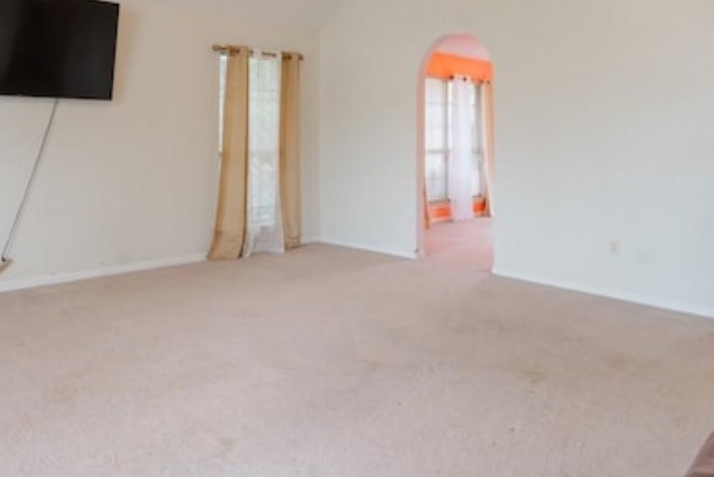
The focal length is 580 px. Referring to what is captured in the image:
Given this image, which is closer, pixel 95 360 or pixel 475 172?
pixel 95 360

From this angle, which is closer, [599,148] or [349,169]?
[599,148]

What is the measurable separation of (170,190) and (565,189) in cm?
355

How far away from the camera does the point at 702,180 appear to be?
3.82 metres

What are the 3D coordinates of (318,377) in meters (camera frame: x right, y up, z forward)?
(-0.19, -0.68, 2.97)

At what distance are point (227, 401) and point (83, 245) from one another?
295 cm

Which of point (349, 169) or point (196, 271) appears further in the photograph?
point (349, 169)

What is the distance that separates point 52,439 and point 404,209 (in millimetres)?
3965

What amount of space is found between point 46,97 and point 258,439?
3.59 metres

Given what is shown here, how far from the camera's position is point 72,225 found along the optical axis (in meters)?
4.90

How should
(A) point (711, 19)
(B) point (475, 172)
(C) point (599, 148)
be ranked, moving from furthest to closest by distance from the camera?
(B) point (475, 172) → (C) point (599, 148) → (A) point (711, 19)

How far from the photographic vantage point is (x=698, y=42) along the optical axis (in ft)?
12.2

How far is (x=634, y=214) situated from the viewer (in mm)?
4189

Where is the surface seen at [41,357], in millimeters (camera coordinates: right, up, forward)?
(-1721, -635, 3255)

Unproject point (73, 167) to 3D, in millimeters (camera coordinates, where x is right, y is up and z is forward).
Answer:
(-2369, 611, 4848)

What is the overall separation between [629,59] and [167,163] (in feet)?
13.3

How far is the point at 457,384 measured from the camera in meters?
2.86

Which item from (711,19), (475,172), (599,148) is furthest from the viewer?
(475,172)

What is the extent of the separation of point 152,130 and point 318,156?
1.96m

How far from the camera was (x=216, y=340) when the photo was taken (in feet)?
11.5

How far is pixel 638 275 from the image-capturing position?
13.9 feet

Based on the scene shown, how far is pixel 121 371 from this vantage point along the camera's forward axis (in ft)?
10.0

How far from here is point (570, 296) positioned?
438cm
